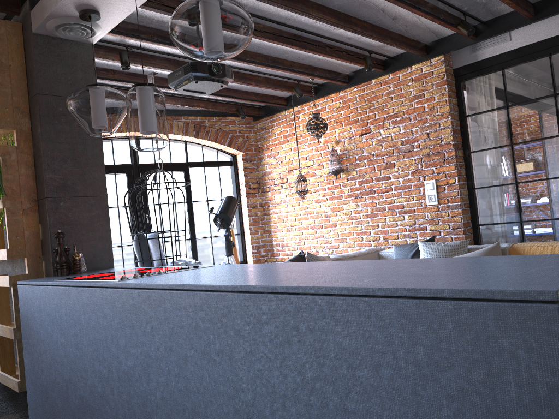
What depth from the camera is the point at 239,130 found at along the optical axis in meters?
6.92

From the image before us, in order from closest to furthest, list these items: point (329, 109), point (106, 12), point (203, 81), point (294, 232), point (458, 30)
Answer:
1. point (106, 12)
2. point (203, 81)
3. point (458, 30)
4. point (329, 109)
5. point (294, 232)

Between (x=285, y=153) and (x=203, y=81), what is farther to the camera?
(x=285, y=153)

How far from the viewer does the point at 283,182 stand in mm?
6651

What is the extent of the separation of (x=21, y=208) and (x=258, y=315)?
2406mm

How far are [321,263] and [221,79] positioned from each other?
2351 mm

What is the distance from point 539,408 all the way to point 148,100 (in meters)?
2.12

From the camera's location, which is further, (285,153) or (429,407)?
(285,153)

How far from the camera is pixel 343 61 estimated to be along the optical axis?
491cm

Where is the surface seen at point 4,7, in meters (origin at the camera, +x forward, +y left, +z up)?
(3.18, 1.81, 1.35)

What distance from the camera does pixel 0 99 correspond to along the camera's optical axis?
10.1 feet

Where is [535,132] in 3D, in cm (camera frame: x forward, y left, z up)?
(452, -239, 75)

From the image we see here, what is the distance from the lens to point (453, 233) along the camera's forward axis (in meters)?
4.93

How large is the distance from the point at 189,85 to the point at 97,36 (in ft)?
2.46

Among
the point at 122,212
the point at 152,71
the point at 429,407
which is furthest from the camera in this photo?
the point at 122,212

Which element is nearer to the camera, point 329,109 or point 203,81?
point 203,81

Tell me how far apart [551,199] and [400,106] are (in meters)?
1.78

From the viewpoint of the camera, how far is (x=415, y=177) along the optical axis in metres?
5.21

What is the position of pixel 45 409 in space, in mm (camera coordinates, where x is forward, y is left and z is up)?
(2672, 1294, -1087)

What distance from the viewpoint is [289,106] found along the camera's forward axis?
6.43 metres

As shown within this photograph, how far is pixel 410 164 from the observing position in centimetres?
524

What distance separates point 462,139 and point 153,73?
327 centimetres

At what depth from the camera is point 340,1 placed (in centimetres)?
383
